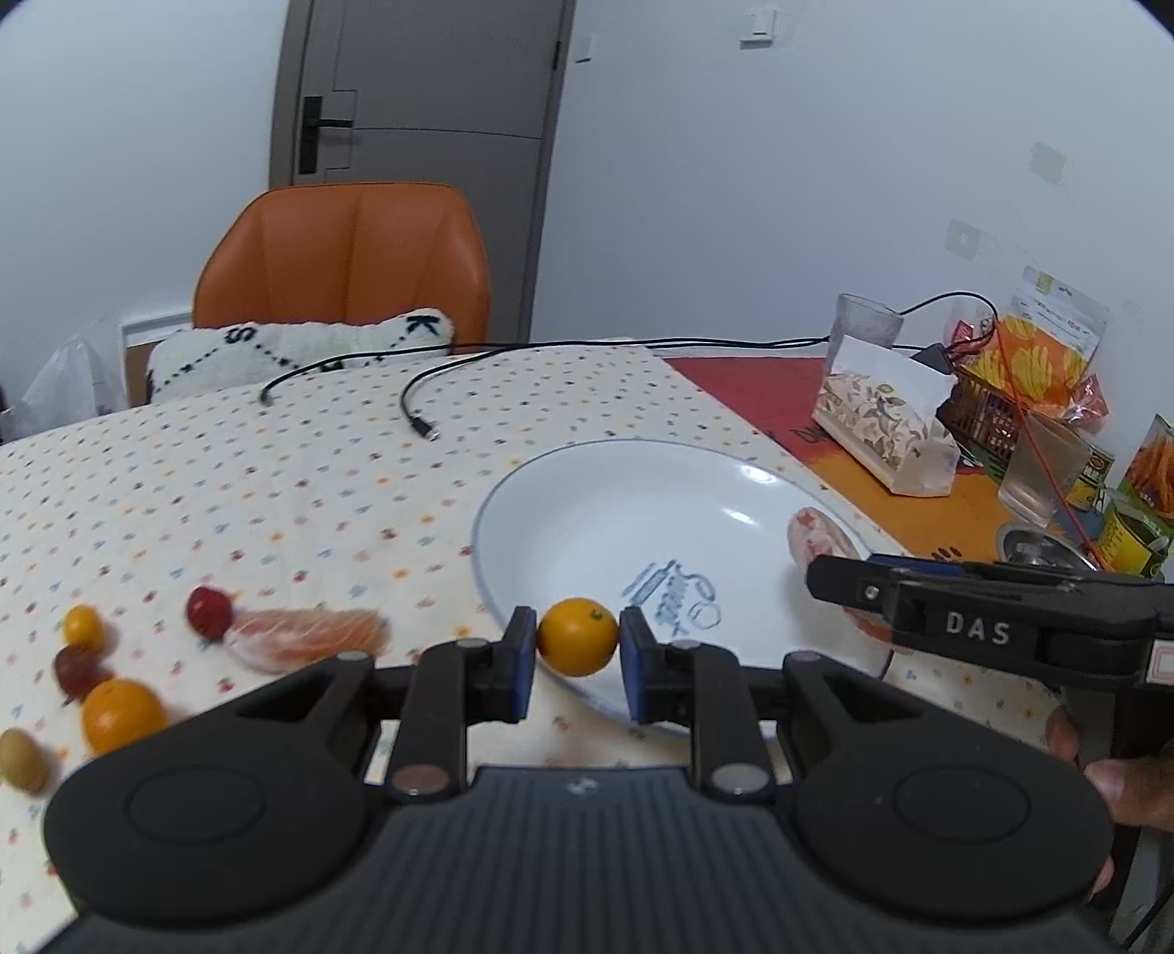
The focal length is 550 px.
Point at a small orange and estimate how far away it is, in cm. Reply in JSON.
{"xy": [577, 630], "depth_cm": 13.5}
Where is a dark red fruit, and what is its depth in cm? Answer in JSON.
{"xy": [210, 607], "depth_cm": 19.8}
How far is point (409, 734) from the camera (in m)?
0.070
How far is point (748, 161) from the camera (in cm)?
94.3
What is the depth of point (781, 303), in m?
0.978
